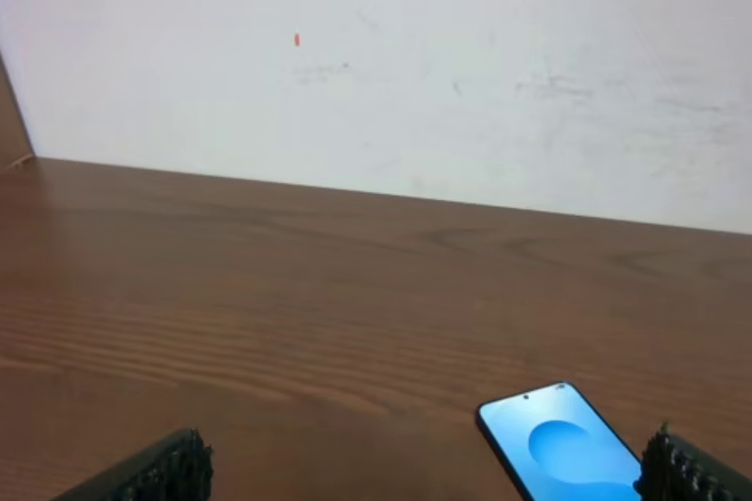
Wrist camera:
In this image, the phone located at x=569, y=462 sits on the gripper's right.
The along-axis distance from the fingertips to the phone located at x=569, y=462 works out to 14.1 cm.
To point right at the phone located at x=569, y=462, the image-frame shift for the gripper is down.
